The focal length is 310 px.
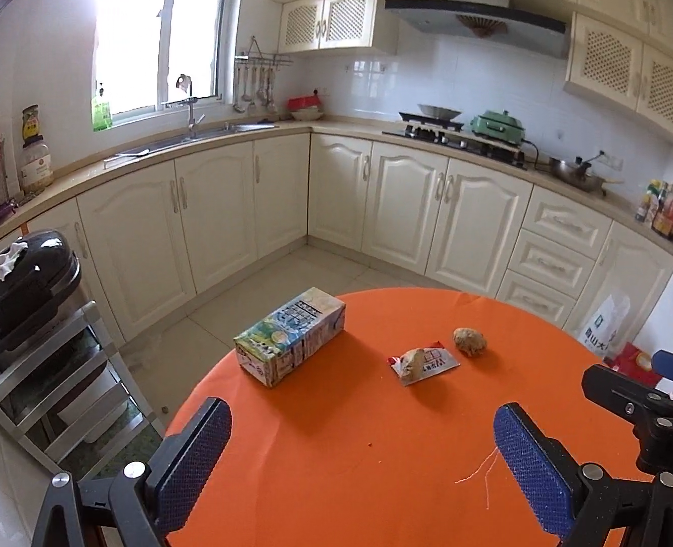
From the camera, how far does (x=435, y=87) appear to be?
5.817 feet

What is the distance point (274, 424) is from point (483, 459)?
16.9 cm

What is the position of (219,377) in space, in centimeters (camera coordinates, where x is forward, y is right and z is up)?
(26.5, -10.9, -9.2)

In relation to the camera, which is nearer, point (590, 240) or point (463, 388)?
point (463, 388)

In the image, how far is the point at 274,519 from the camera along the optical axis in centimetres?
15.9

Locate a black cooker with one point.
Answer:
(26, 283)

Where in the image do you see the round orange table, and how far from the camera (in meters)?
(360, 516), 0.162 meters

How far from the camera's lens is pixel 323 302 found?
1.027ft

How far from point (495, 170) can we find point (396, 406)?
1.408 metres

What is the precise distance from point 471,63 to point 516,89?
0.327m

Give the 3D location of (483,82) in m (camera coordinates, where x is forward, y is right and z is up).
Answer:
(1.580, 0.877, 1.242)

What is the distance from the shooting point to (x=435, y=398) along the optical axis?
0.251m

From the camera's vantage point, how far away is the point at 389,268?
185.6 centimetres

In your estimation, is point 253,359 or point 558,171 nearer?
point 253,359

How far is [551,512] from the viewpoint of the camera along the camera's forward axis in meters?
0.050

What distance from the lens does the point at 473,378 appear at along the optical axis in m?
0.271

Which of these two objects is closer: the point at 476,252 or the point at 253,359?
the point at 253,359

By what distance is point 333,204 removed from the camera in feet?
6.391

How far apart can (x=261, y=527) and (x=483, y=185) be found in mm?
1555

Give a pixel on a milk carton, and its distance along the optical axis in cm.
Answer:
(292, 335), 27.3 cm
